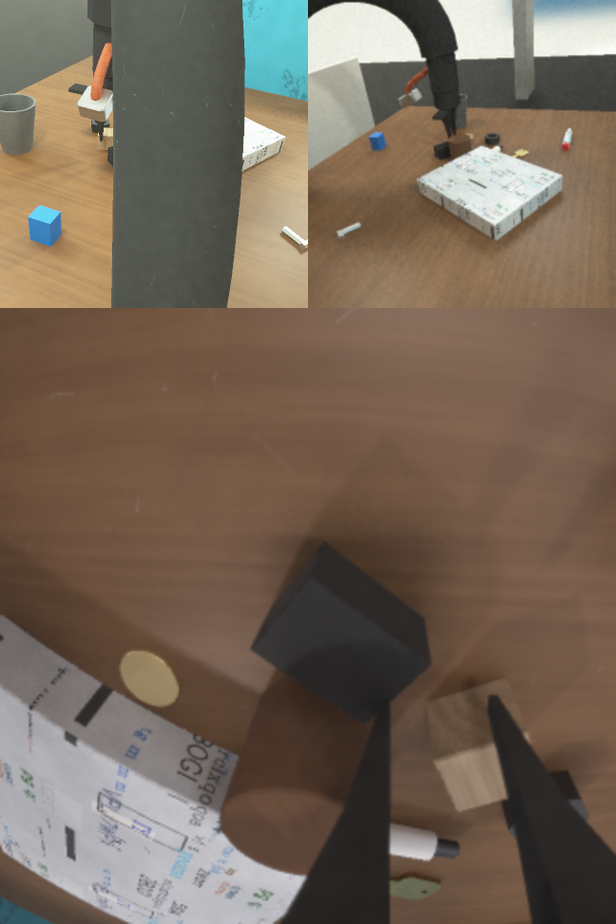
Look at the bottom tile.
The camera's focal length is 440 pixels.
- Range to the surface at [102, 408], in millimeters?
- around 117 mm
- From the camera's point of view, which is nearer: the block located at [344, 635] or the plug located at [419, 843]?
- the block
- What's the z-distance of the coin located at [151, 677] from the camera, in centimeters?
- around 15.9 cm
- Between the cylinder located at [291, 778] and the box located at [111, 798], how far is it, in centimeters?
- around 9.7 cm
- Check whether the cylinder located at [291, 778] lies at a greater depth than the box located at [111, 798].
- no
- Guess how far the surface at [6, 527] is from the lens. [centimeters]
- around 14.4 cm
